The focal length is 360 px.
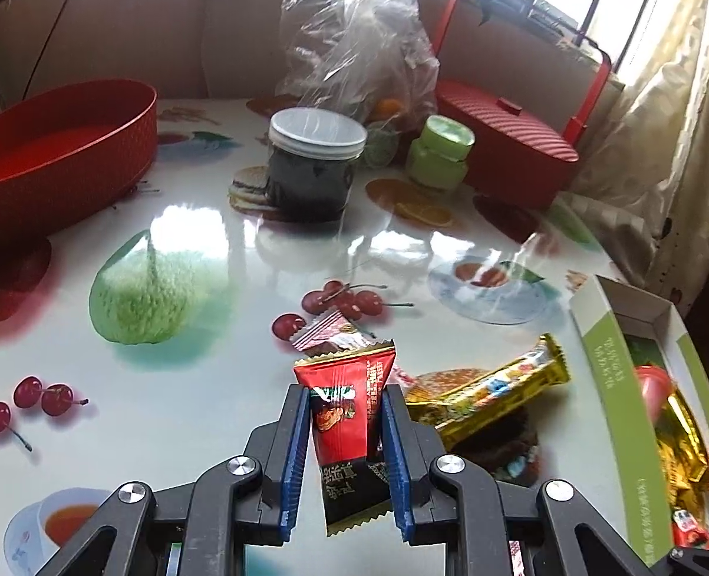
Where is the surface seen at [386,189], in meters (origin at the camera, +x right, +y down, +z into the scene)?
(0.029, -0.087, 0.314)

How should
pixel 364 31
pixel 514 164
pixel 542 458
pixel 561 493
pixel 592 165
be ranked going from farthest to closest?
1. pixel 592 165
2. pixel 514 164
3. pixel 364 31
4. pixel 542 458
5. pixel 561 493

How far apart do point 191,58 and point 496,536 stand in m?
0.522

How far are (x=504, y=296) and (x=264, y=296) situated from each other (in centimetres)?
17.2

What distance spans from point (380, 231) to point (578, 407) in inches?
7.56

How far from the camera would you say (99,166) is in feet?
0.637

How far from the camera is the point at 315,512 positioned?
0.428ft

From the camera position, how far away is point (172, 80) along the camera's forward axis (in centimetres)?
37.7

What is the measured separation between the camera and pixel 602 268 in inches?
13.42

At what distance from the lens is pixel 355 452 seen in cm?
10.3

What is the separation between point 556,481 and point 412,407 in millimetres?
92

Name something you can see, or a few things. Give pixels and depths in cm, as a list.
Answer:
- red-black wrapper (346, 428): 10.7 cm

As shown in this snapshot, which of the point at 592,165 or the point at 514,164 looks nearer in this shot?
the point at 514,164

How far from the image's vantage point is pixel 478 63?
1.474 feet

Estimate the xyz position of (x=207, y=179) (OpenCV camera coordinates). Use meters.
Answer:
(-0.117, -0.088, 0.265)

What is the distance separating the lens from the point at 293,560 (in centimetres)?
11.4

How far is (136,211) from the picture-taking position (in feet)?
0.731

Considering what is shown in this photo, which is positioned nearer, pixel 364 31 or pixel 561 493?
pixel 561 493
